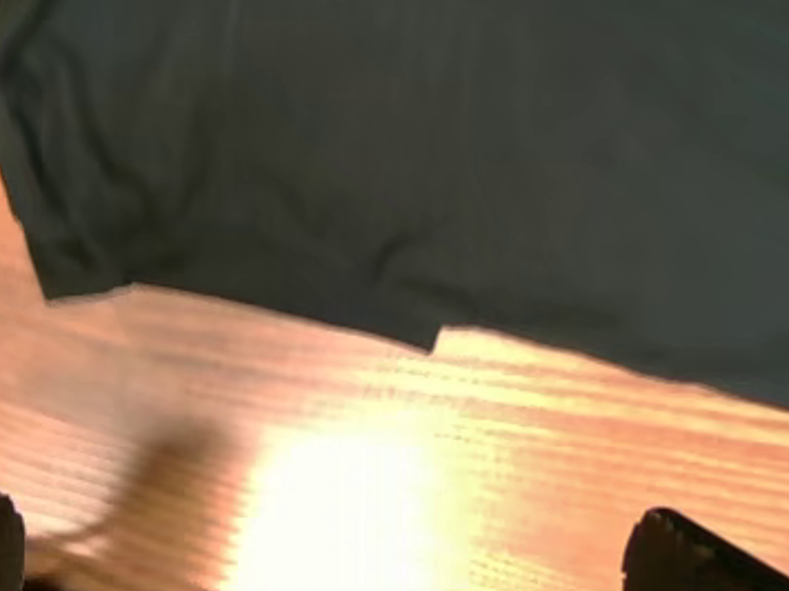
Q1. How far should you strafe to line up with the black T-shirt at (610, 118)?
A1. 4.8 inches to the right

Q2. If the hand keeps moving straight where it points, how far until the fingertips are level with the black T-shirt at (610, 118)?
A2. around 9.6 inches

